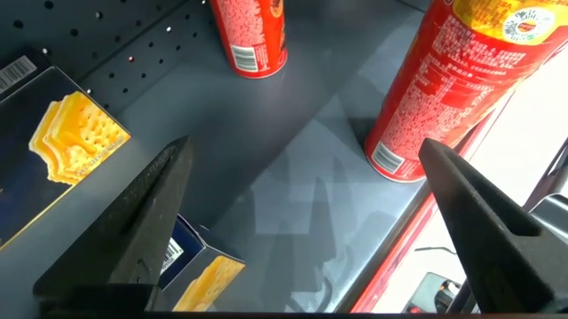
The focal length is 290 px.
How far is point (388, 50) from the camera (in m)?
0.328
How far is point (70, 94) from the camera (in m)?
0.233
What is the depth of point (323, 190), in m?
0.263
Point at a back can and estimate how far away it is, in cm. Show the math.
Position in the image: (253, 35)
Opposite edges: (221, 40), (285, 36)
Span in the image = √((285 - 221)² + (40 - 36)²) = 64 px
Real span ≈ 6.3 cm
Distance = focal length × real span / span in the image = 290 × 6.3 / 64 = 28.5 cm
